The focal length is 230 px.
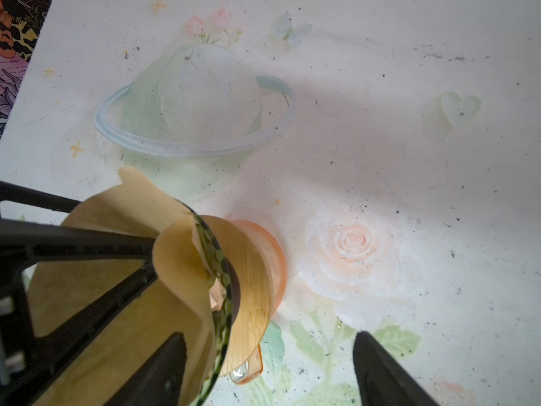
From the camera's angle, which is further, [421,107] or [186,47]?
[186,47]

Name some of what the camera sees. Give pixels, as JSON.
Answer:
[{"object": "coffee filter", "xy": [177, 260]}]

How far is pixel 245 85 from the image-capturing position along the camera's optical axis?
0.919 ft

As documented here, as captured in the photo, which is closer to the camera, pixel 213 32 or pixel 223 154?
pixel 223 154

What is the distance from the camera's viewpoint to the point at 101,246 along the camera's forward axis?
0.10 metres

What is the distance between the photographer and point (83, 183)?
31.2 cm

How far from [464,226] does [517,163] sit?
70 mm

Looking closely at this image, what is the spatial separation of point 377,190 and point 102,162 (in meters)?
0.35

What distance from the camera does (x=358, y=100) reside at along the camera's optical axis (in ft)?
0.81

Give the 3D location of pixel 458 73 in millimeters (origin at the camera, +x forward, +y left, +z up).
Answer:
(231, -186, 119)

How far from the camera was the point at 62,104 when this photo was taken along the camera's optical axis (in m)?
0.34

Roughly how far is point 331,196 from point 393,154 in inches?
2.88

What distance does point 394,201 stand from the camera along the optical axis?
22.6cm

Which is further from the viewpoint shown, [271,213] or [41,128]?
[41,128]

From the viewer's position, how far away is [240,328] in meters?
0.14

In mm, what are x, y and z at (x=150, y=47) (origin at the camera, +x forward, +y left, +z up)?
(320, 164, 198)

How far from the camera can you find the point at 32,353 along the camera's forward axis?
0.08 metres

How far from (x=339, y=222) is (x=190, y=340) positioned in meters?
0.17
